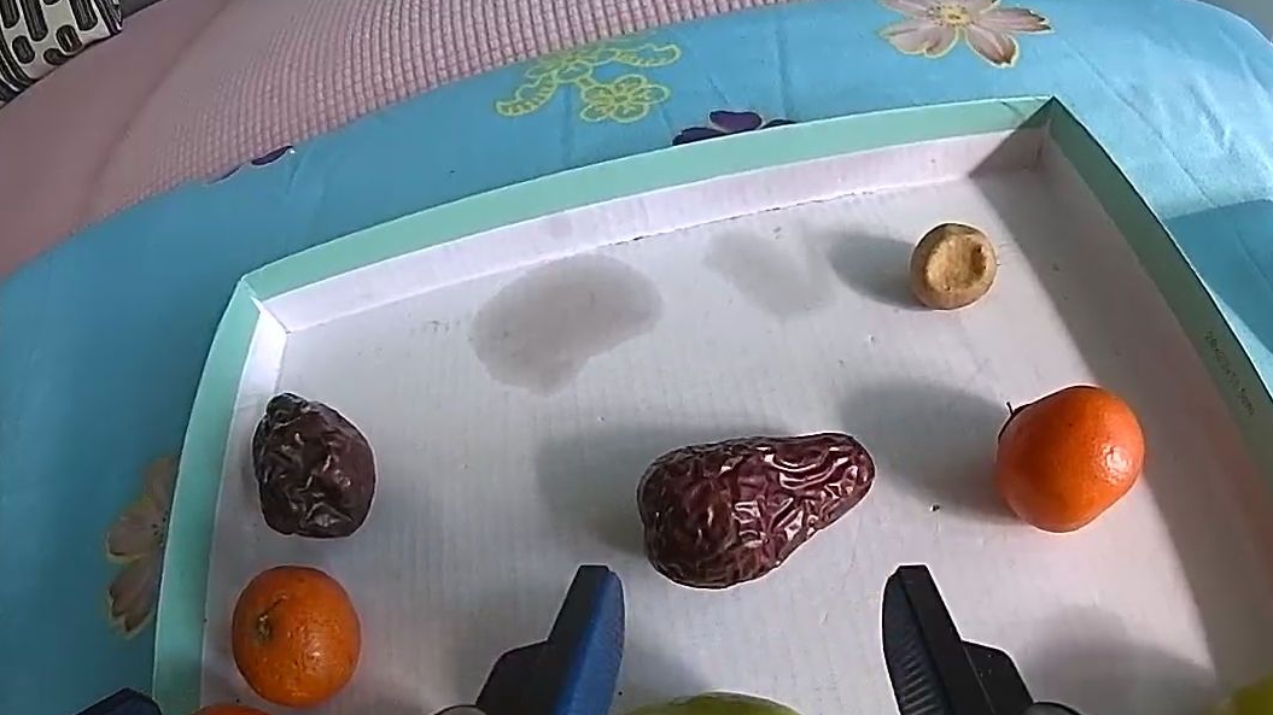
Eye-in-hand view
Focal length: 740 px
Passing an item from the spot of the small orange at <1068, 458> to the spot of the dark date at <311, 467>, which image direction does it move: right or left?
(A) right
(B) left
(B)
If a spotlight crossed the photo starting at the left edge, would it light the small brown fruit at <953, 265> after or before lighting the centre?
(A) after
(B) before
(A)
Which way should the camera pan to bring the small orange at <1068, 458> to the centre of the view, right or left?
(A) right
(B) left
(A)
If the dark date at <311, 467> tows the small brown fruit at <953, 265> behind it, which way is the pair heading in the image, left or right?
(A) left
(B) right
(A)
